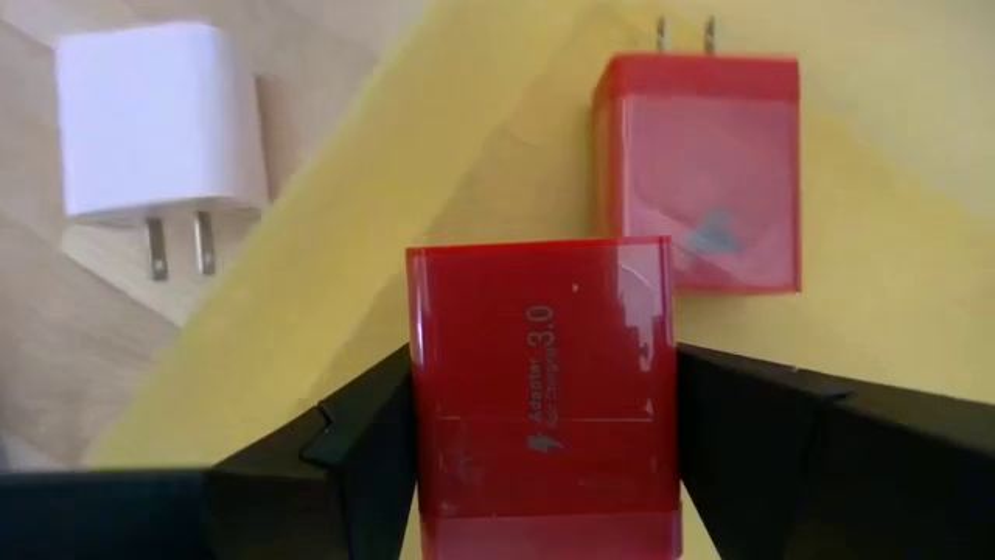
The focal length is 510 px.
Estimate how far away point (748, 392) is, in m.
0.07
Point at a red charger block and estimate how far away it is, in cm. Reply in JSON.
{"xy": [544, 352], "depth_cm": 8.4}
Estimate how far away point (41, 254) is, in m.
0.14
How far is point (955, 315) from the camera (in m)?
0.14
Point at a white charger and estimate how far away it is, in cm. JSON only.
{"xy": [157, 83], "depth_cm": 11.7}
